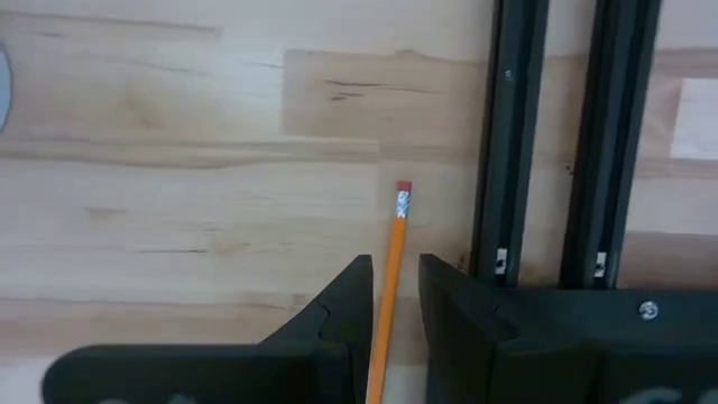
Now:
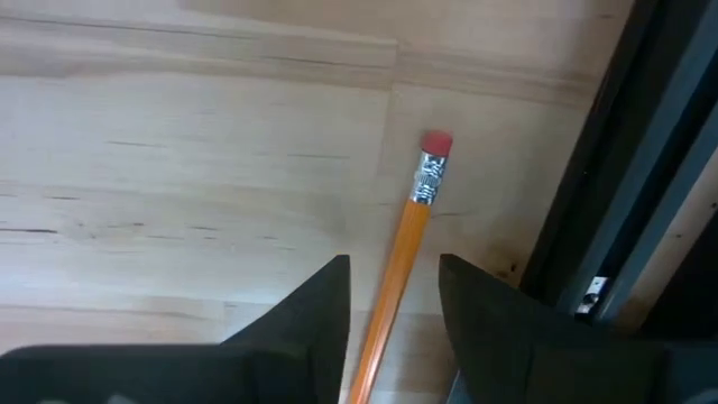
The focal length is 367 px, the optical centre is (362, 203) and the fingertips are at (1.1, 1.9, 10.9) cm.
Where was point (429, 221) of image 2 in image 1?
[407, 229]
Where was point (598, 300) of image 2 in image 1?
[506, 264]
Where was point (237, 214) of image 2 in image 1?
[304, 233]
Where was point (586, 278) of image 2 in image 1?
[494, 250]
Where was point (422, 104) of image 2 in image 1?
[395, 168]
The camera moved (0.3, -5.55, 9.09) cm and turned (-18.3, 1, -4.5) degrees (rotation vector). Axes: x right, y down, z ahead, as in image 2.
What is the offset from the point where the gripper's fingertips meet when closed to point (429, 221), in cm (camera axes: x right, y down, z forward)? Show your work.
In image 1: (407, 229)
Lens distortion: small
Without the rotation = (407, 229) rotated by (18.3, -1, 4.5) degrees = (404, 113)
Parallax in y = 113 − 221 = -108 px
Pixels from centre = 113 − 203 = -90 px
Depth = (focal length × move down − pixels from centre × move ahead) / parallax = (367 × (-5.55) − (-90) × 9.09) / (-108) = (-2036.85 − (-818.1)) / (-108) = -1218.75 / (-108) = 11.3 cm
Right of the camera = (x − centre x) × depth / focal length = (429 − 362) × 11.3 / 367 = 2.1 cm
Down from the camera = (y − centre y) × depth / focal length = (221 − 203) × 11.3 / 367 = 0.6 cm
From the fingertips = (right, down, depth) − fingertips = (2.1, 0.6, 11.3) − (1.1, 1.9, 10.9) = (1.0, -1.3, 0.4) cm
Between the fingers? maybe
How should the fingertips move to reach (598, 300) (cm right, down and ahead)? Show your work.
In image 1: (506, 264)
Lens distortion: small
Without the rotation = (506, 264) rotated by (18.3, -1, 4.5) degrees = (497, 157)
Parallax in y = 157 − 300 = -143 px
Pixels from centre = 157 − 203 = -46 px
Depth = (focal length × move down − pixels from centre × move ahead) / parallax = (367 × (-5.55) − (-46) × 9.09) / (-143) = (-2036.85 − (-418.14)) / (-143) = -1618.71 / (-143) = 11.3 cm
Right of the camera = (x − centre x) × depth / focal length = (598 − 362) × 11.3 / 367 = 7.3 cm
Down from the camera = (y − centre y) × depth / focal length = (300 − 203) × 11.3 / 367 = 3.0 cm
From the fingertips = (right, down, depth) − fingertips = (7.3, 3.0, 11.3) − (1.1, 1.9, 10.9) = (6.2, 1.1, 0.4) cm
Between the fingers? no
